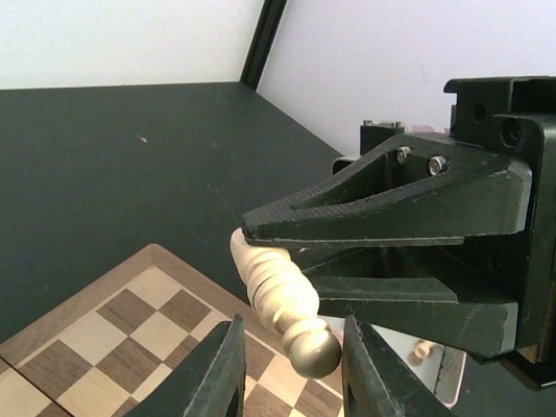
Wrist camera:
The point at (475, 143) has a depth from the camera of 13 cm.
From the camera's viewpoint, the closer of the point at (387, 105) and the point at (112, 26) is the point at (112, 26).
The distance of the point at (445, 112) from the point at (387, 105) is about 10 cm.
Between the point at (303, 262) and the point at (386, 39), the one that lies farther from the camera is the point at (386, 39).
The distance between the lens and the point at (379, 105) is 69 cm.
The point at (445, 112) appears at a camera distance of 62 cm.
